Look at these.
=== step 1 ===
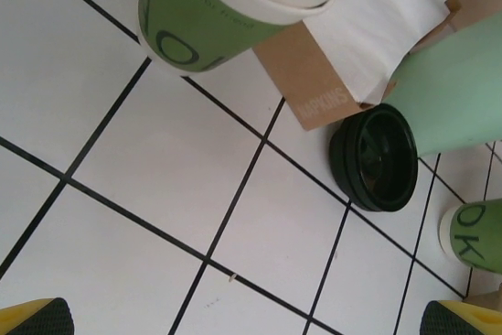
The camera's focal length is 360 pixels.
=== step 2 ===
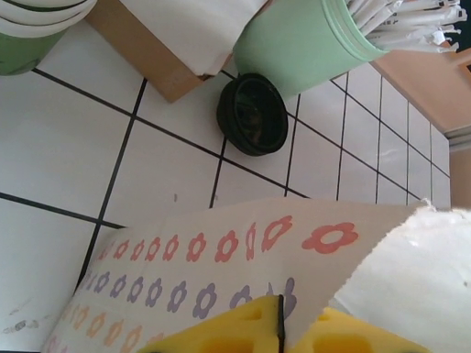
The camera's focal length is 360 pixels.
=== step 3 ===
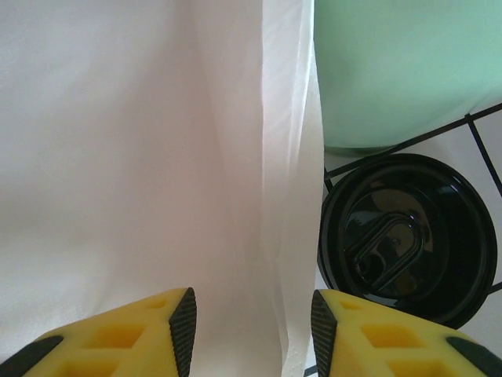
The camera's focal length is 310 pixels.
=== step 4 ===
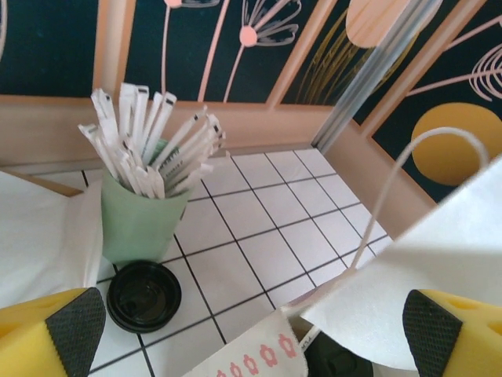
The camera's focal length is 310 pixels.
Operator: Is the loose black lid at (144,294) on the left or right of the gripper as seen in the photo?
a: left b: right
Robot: a
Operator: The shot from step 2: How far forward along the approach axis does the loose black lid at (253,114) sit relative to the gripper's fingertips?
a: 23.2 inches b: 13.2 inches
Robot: b
